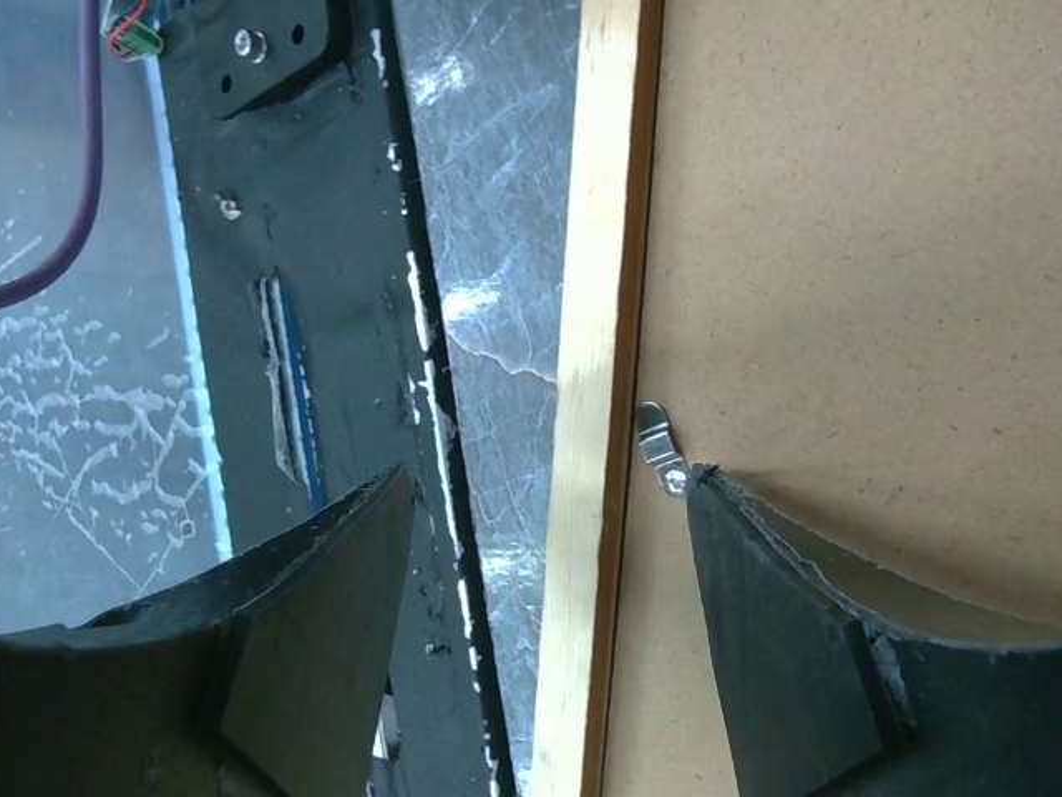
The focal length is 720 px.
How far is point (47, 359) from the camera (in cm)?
35.5
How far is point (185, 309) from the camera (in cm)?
28.1
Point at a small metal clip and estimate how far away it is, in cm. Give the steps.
Location: (664, 457)
Edges: (641, 404), (680, 497)
Size in the image = √((680 − 641)² + (497 − 404)²) = 101 px
Physical size ≈ 2.3 cm
Distance from the camera = focal length × physical size / size in the image = 720 × 2.3 / 101 = 16.4 cm
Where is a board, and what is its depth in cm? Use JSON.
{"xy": [953, 299], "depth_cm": 13.4}
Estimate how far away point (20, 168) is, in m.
0.357
